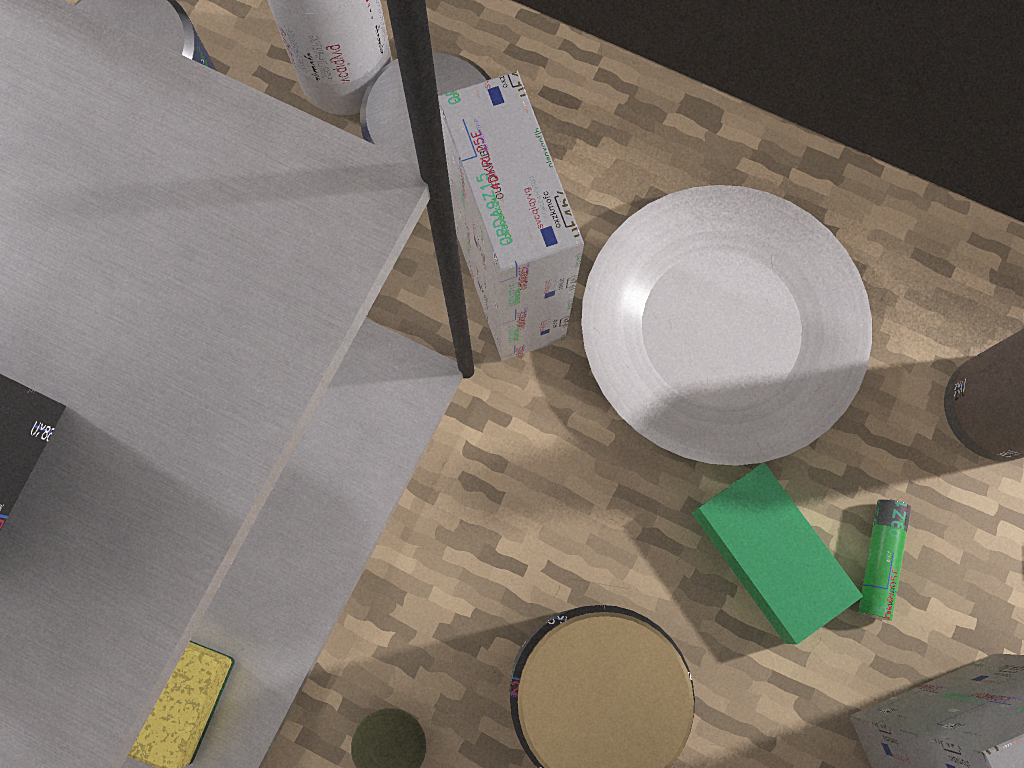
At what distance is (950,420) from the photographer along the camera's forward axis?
2.070ft

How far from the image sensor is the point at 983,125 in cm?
89.3

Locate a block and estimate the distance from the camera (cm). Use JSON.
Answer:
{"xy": [777, 555], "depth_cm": 59.2}

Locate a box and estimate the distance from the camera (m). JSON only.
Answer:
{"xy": [510, 214], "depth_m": 0.482}

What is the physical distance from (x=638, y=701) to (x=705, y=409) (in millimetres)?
198

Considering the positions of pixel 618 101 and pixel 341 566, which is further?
pixel 618 101

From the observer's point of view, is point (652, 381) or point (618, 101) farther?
point (618, 101)

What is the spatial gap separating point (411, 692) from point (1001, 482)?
1.177 feet

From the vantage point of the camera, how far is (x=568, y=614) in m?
0.517

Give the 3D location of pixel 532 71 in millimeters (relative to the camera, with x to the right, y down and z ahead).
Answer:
(13, -197, 682)

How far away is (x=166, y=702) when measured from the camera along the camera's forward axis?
553mm

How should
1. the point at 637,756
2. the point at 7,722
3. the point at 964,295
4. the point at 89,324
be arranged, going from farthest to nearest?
the point at 964,295
the point at 637,756
the point at 89,324
the point at 7,722

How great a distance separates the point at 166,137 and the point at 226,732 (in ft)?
1.160

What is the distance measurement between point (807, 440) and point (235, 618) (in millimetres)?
334

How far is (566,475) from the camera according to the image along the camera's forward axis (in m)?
0.627

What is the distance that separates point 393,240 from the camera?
35.3 centimetres

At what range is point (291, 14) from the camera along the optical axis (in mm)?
567

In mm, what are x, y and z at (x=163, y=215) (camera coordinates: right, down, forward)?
(-114, -55, 354)

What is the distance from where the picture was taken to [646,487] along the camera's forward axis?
626 millimetres
